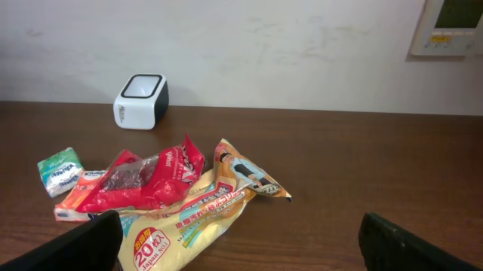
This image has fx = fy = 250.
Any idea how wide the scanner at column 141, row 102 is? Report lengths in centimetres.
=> 12 cm
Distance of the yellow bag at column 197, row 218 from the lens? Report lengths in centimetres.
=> 25 cm
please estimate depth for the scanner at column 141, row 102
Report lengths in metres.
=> 0.50 m
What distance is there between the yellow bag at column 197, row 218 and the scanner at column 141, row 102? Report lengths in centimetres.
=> 33 cm
